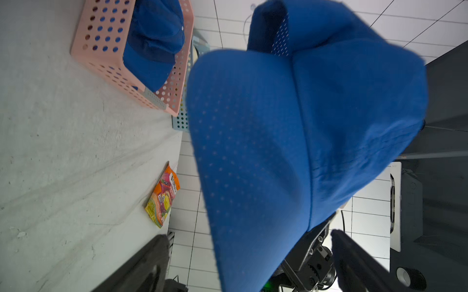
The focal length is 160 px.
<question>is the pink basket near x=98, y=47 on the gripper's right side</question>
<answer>no</answer>
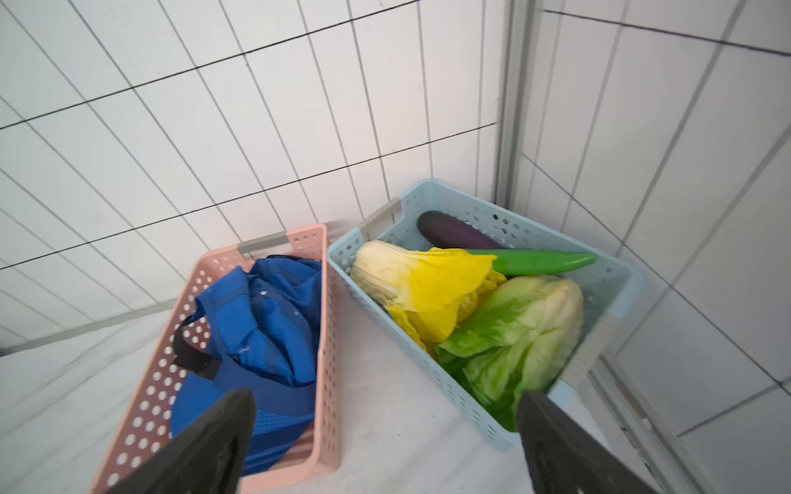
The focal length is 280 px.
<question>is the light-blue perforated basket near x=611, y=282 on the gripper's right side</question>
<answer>yes</answer>
